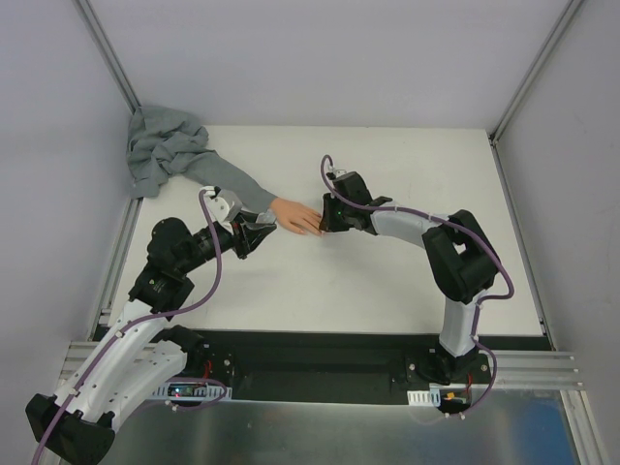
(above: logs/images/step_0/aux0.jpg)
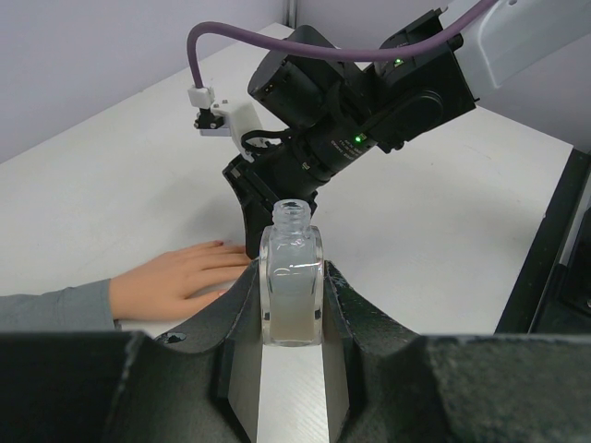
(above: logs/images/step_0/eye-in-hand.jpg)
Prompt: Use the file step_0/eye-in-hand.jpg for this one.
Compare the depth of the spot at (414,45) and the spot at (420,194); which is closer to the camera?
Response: The spot at (414,45), I think.

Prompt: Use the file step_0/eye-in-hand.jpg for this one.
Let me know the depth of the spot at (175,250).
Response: Estimated at 0.472 m.

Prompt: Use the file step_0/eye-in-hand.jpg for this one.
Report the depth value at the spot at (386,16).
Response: Depth: 0.753 m.

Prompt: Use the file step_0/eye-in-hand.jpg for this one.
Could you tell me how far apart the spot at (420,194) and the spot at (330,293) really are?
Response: Around 0.485 m, point to point.

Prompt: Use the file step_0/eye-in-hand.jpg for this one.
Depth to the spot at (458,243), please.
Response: Its depth is about 0.501 m.

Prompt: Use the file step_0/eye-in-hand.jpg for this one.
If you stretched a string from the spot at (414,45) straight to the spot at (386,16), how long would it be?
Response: Approximately 0.596 m.

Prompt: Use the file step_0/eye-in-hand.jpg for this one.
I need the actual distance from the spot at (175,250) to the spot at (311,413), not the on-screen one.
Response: Somewhere around 0.257 m.

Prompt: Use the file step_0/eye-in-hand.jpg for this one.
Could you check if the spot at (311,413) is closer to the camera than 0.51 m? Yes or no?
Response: Yes.

